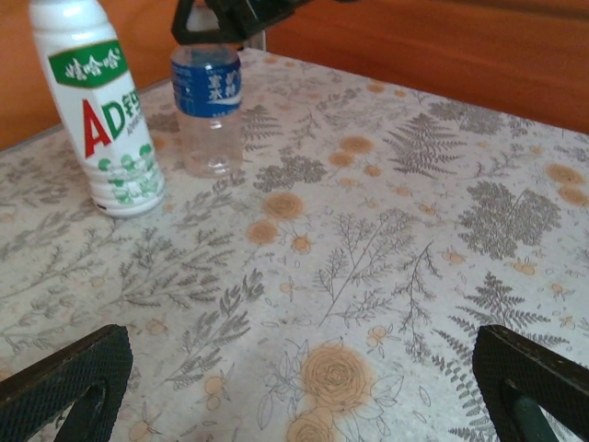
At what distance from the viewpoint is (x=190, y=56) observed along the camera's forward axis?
307mm

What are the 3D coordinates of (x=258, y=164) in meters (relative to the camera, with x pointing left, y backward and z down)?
(0.042, -0.406, -0.063)

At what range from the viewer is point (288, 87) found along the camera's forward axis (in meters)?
0.56

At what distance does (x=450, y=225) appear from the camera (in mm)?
341

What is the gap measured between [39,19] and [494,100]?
22.56 inches

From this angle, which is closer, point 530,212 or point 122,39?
point 530,212

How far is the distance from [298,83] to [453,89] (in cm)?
24.8

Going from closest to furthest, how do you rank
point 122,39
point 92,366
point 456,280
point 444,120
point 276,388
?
point 92,366 < point 276,388 < point 456,280 < point 444,120 < point 122,39

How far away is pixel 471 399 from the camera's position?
22.4cm

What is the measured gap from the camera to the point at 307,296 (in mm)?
278

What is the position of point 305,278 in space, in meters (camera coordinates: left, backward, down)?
(-0.008, -0.290, 0.047)

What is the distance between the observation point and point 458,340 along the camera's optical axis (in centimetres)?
25.3

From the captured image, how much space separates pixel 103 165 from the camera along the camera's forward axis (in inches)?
11.48

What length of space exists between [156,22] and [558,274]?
628 mm

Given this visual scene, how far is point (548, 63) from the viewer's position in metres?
0.49

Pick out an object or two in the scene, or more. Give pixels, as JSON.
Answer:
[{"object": "clear bottle", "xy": [207, 120]}]

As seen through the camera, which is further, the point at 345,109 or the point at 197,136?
the point at 345,109

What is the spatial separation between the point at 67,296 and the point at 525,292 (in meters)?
0.36
